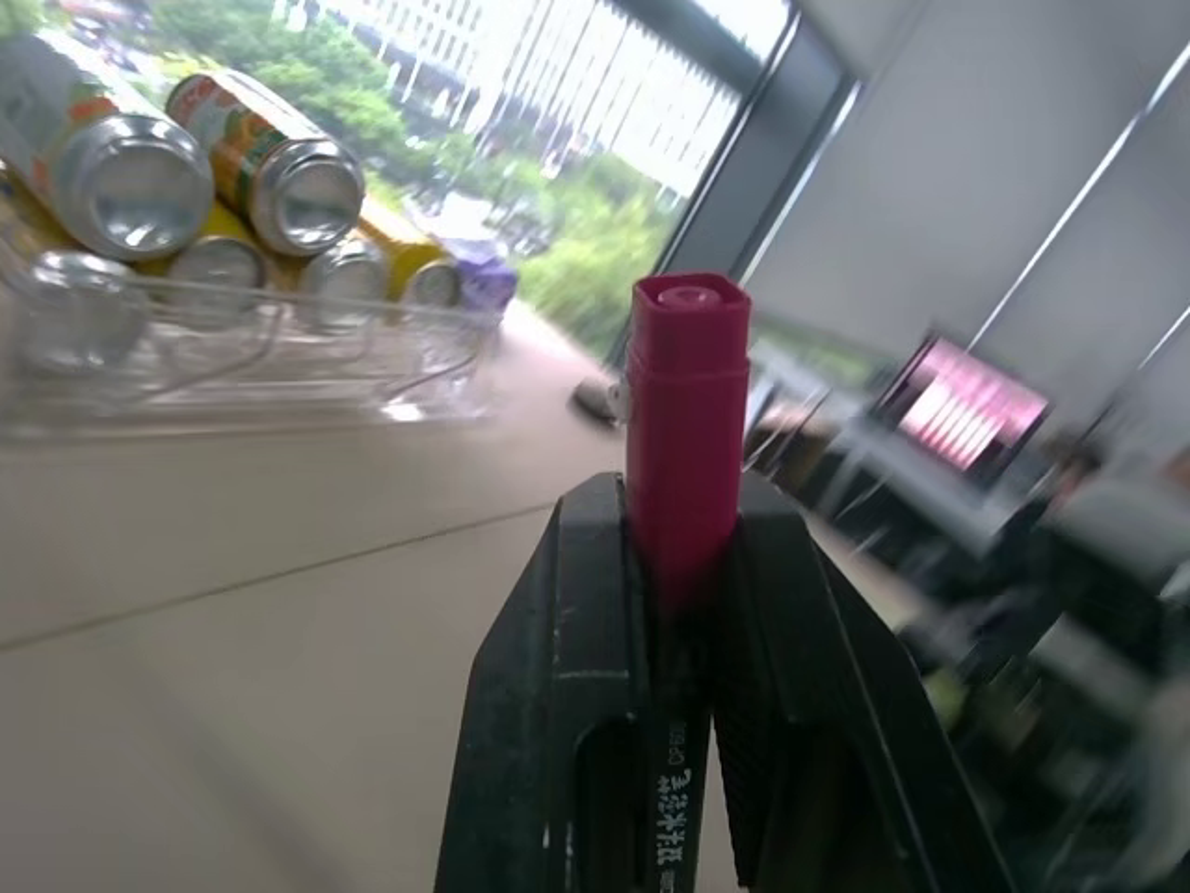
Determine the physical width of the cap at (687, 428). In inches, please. 0.4
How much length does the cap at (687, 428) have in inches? 1.3
